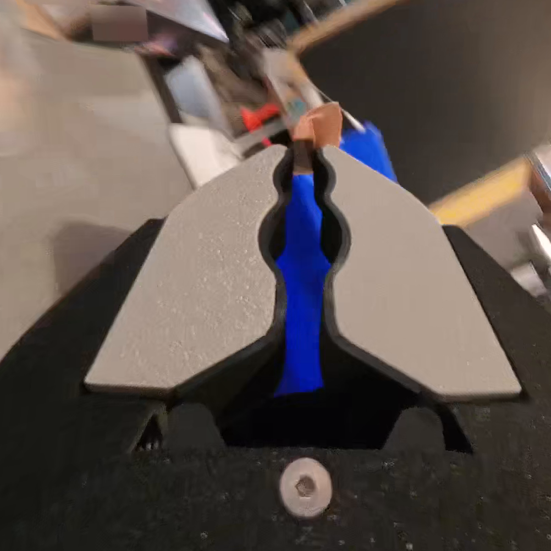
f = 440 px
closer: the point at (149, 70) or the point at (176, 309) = point at (176, 309)
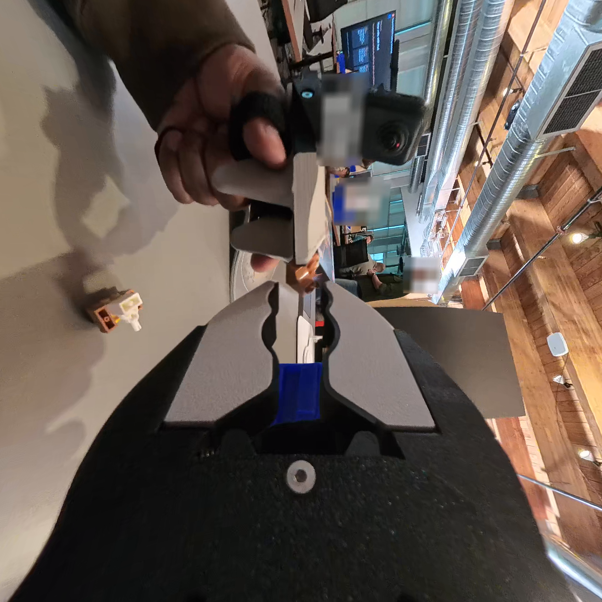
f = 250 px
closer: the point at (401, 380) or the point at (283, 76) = point at (401, 380)
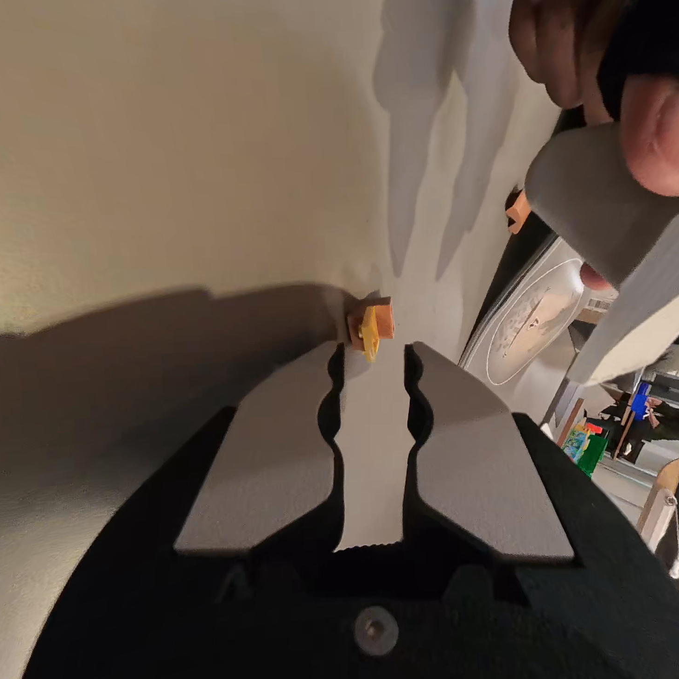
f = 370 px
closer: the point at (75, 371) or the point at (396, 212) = point at (75, 371)
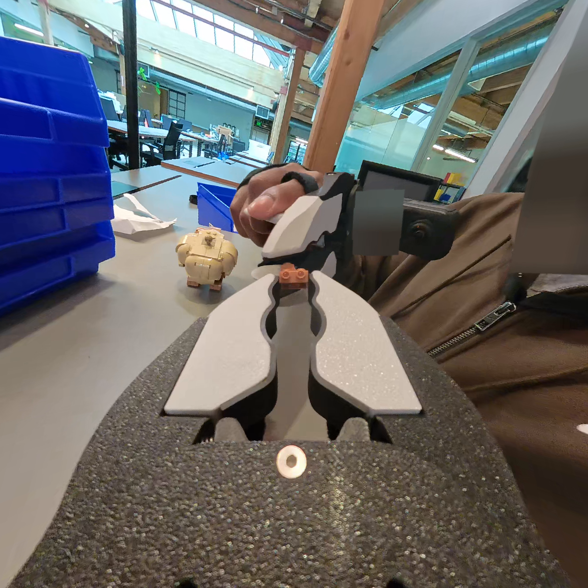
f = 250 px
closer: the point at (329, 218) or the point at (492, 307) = point at (329, 218)
